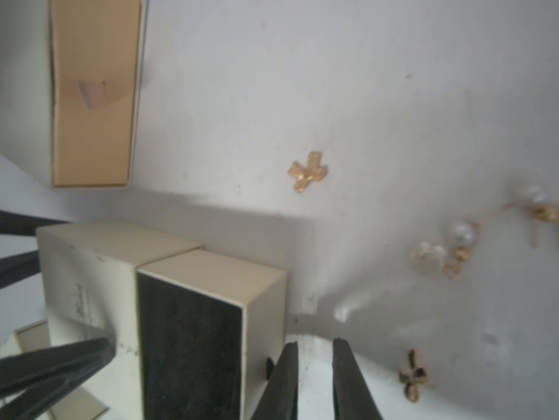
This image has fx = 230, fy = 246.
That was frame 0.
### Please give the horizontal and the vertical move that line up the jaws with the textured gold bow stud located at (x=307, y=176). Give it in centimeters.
0.1 centimeters to the right and 5.8 centimeters up.

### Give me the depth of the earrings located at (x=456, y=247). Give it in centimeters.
Around 7.9 centimeters.

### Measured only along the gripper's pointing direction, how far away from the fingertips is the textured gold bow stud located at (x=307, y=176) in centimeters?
Around 3.1 centimeters.

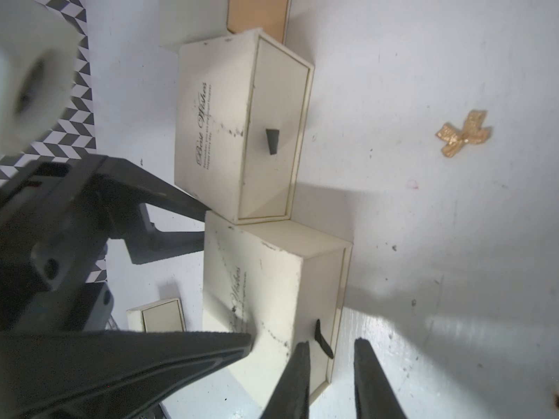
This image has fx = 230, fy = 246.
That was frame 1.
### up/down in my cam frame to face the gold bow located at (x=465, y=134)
Up.

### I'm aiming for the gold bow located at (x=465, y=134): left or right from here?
Right.

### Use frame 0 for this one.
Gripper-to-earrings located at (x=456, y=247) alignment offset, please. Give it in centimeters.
5.0 centimeters to the right and 4.4 centimeters up.

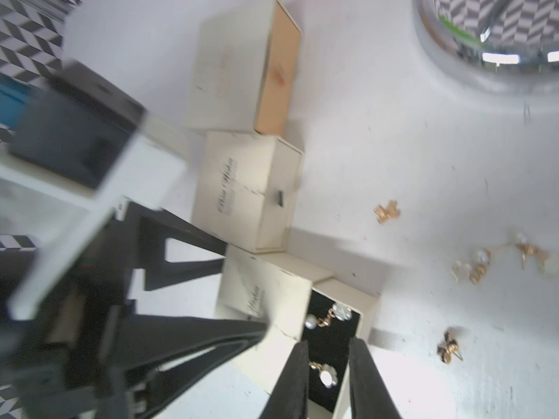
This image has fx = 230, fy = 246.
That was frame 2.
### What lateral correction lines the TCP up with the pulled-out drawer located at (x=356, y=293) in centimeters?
2.9 centimeters to the right.

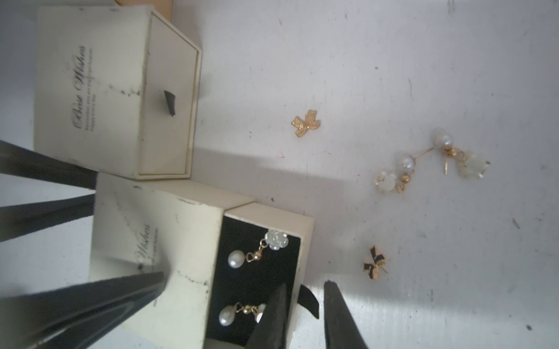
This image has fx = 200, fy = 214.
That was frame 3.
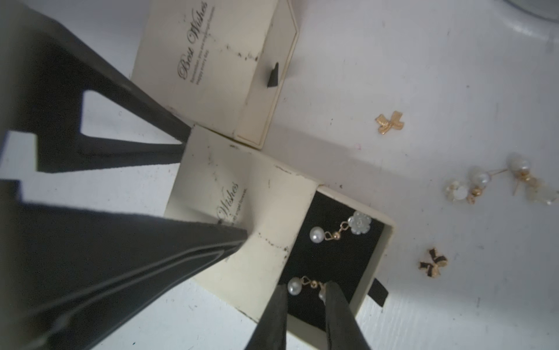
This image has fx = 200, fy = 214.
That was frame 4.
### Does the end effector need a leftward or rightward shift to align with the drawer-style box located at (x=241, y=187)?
Left.

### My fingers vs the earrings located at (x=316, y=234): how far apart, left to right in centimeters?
1.4 centimeters to the right.

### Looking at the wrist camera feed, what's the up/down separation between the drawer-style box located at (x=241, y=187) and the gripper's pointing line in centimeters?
3.7 centimeters up.

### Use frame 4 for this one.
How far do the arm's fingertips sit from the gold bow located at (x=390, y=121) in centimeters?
Around 10.9 centimeters.

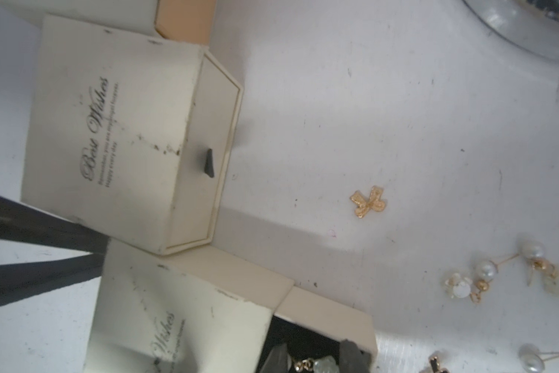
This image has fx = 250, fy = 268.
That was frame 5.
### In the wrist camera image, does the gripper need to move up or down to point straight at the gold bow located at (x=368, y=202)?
Up.

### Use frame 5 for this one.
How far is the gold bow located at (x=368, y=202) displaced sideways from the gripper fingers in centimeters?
3.4 centimeters to the right.

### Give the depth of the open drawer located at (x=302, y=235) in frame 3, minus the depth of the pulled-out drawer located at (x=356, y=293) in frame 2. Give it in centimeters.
-6.5 centimeters.

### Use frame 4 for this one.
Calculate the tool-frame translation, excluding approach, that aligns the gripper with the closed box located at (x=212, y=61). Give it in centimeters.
4.8 centimeters to the left and 9.4 centimeters up.

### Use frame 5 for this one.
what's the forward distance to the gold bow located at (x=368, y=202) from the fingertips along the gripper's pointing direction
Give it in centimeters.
Around 4.9 centimeters.

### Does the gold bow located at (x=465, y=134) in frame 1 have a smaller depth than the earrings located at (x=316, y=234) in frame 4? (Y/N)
Y.

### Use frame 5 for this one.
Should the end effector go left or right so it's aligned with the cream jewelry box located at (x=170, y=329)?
Left.

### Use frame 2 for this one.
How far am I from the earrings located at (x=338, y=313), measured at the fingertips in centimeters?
Around 5.9 centimeters.

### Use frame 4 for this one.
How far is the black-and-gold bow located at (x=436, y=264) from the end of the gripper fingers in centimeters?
Around 9.0 centimeters.

